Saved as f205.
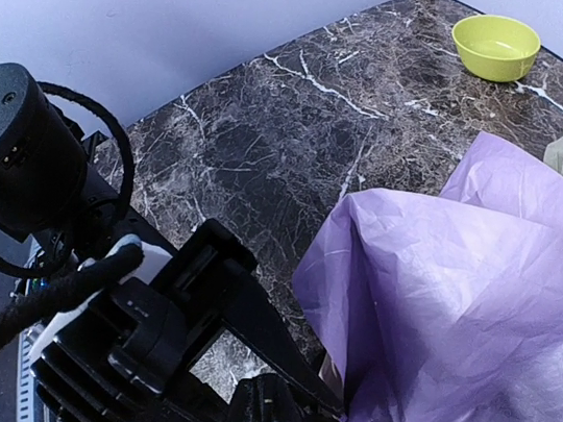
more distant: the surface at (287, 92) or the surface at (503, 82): The surface at (287, 92).
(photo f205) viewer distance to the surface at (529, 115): 33 cm.
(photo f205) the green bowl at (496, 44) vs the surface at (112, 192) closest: The surface at (112, 192).
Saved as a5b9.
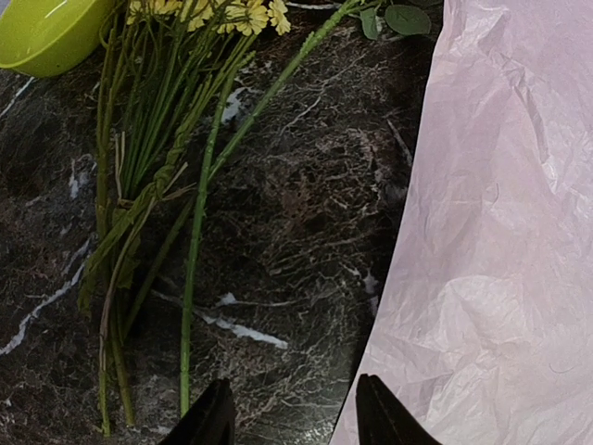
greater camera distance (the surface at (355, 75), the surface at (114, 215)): The surface at (355, 75).
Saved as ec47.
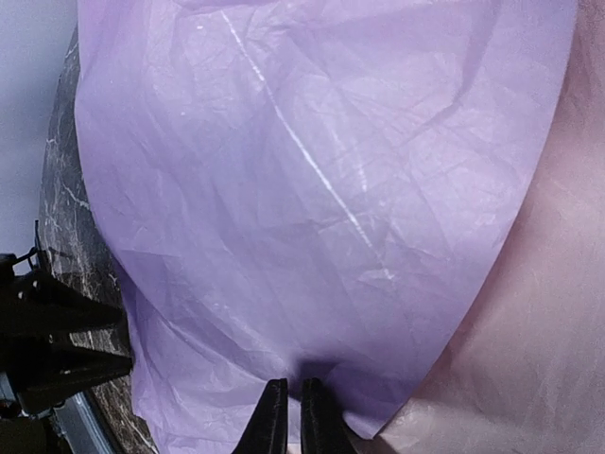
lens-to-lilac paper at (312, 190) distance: 9 cm.
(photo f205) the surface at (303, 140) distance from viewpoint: 41 cm.
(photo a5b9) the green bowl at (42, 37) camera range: 18 cm.
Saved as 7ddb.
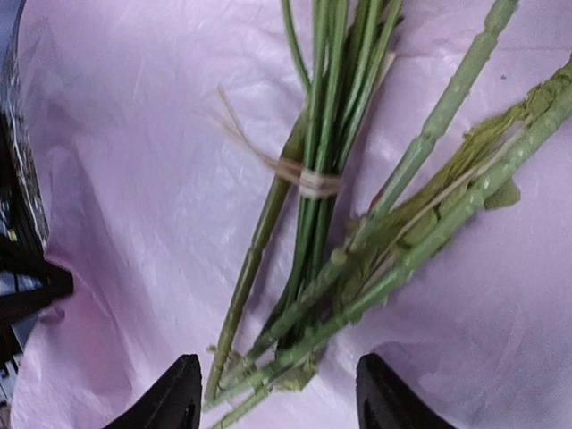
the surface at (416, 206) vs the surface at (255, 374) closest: The surface at (416, 206).
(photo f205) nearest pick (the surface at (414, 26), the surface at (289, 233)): The surface at (289, 233).
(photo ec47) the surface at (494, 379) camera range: 6 cm.
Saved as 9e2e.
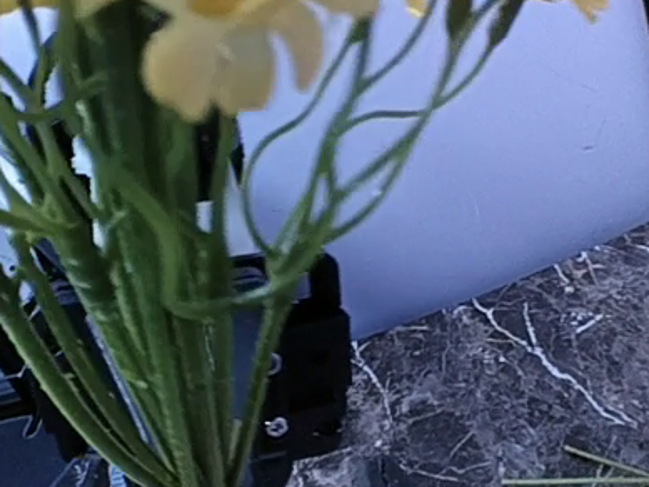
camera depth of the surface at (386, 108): 66 cm.
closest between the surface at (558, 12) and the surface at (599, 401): The surface at (599, 401).
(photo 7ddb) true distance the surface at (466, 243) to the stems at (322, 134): 5 cm.
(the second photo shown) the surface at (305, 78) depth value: 18 cm.
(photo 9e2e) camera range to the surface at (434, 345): 66 cm.
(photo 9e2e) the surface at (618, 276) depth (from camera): 64 cm.
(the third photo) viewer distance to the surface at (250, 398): 11 cm.
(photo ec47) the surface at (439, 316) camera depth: 7 cm.
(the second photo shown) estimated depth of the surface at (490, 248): 17 cm.
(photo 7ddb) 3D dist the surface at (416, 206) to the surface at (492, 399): 7 cm.
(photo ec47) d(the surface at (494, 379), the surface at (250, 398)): 8 cm.
